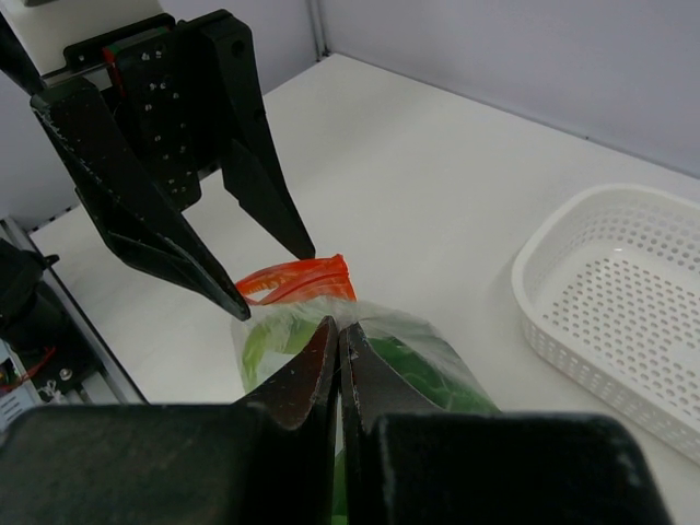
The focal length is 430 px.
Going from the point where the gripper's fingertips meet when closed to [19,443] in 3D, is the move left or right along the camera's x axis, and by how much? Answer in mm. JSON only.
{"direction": "left", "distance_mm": 22}

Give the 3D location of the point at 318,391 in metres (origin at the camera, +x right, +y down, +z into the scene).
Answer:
(-0.006, 0.024, 0.084)

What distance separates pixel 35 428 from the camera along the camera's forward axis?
0.033m

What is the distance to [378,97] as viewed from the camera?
2.676ft

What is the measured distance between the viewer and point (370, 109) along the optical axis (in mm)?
791

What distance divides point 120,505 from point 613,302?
544 mm

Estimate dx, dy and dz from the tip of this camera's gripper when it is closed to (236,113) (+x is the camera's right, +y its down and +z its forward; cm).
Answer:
(-5.0, -9.3, 5.4)

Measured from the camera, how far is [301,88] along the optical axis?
875 mm

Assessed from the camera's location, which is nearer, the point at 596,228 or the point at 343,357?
the point at 343,357

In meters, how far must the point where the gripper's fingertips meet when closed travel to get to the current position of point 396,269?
0.405

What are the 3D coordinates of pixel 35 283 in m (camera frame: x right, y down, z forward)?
(-0.356, 0.020, 0.480)

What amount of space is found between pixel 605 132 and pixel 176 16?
74.9 centimetres

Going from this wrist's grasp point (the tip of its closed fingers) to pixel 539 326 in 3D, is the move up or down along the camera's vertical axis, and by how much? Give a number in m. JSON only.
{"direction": "down", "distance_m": 0.034}

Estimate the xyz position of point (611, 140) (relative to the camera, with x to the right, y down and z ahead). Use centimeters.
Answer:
(41.0, -19.6, 66.3)

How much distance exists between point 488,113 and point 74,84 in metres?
0.708

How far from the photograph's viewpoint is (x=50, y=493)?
3.0 centimetres

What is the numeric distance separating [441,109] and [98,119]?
696 millimetres

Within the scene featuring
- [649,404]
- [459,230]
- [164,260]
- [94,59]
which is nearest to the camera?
[94,59]

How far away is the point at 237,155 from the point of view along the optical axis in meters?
0.223

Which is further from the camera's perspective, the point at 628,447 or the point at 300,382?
the point at 300,382

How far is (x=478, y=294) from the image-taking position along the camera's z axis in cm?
50.9

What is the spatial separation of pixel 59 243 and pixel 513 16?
2.587 feet

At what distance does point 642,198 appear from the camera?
1.546ft

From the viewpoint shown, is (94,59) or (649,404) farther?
(649,404)

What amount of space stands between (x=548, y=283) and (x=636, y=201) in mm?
131

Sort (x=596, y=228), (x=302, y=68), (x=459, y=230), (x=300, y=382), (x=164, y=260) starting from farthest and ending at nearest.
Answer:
(x=302, y=68) → (x=459, y=230) → (x=596, y=228) → (x=164, y=260) → (x=300, y=382)

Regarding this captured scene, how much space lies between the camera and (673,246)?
47.9 centimetres
